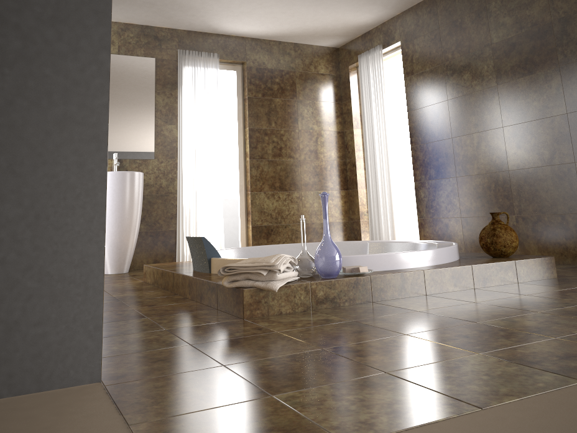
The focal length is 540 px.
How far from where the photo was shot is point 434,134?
5114 mm

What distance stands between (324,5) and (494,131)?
6.70 feet

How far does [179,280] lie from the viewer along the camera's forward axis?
3.35 metres

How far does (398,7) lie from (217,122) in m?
2.27

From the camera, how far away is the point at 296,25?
5.66 metres

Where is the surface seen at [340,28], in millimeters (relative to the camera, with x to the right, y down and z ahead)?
(593, -2100, 5802)

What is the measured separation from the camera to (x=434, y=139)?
202 inches

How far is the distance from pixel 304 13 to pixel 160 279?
3.10m

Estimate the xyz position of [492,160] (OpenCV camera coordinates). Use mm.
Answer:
(1710, -465, 4533)

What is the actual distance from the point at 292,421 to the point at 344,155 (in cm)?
544

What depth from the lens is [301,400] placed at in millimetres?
1364

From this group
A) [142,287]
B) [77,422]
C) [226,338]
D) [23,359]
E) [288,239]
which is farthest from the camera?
[288,239]

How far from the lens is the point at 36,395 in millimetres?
1498

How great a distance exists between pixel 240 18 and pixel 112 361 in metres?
4.34

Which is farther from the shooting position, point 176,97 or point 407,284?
point 176,97

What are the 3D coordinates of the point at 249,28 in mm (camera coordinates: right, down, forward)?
(-432, -2053, 5687)

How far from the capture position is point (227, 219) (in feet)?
28.1

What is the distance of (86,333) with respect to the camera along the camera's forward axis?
1578 mm

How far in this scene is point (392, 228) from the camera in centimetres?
570

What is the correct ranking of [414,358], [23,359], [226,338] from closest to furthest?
[23,359], [414,358], [226,338]

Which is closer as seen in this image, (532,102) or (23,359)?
(23,359)

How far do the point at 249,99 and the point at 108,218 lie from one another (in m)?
2.05

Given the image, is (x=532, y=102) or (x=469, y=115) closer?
(x=532, y=102)
